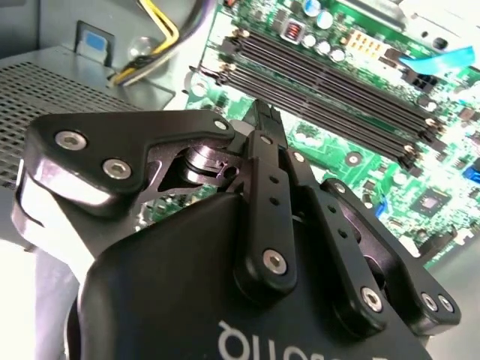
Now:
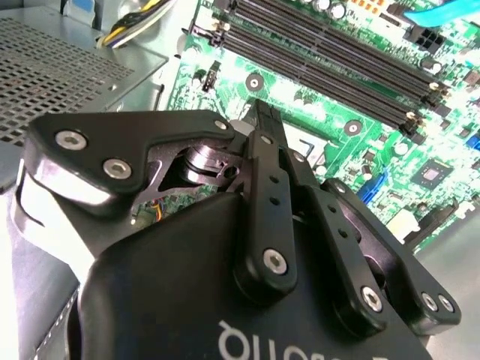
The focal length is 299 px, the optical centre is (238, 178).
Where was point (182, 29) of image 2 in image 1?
[190, 67]
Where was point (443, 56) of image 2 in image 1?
[438, 94]
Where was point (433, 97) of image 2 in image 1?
[429, 133]
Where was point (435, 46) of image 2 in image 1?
[430, 86]
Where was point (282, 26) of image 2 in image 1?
[284, 67]
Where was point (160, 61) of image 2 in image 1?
[168, 97]
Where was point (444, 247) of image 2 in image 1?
[444, 272]
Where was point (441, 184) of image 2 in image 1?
[439, 211]
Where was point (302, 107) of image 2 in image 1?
[304, 140]
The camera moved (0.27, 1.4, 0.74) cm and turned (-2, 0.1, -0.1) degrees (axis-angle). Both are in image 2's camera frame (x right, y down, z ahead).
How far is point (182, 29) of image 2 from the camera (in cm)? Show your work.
Same point in image 1: (190, 67)
Lens distortion: small
Corrected for the turn = (190, 67) rotated by (2, -0.1, 0.1) degrees = (189, 55)
Parallax in y = 55 - 29 = 26 px
Pixels from centre = 55 - 178 = -123 px
Depth = (focal length · move down - pixels from centre · move ahead) / parallax = (299 · 1.4 - (-123) · 0.74) / 26 = (418.6 - (-91.02)) / 26 = 509.62 / 26 = 19.6 cm
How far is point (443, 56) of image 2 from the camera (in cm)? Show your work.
Same point in image 1: (438, 94)
Lens distortion: small
Corrected for the turn = (438, 94) rotated by (2, -0.1, 0.1) degrees = (439, 83)
Parallax in y = 83 - 56 = 27 px
Pixels from centre = 83 - 178 = -95 px
Depth = (focal length · move down - pixels from centre · move ahead) / parallax = (299 · 1.4 - (-95) · 0.74) / 27 = (418.6 - (-70.3)) / 27 = 488.9 / 27 = 18.1 cm
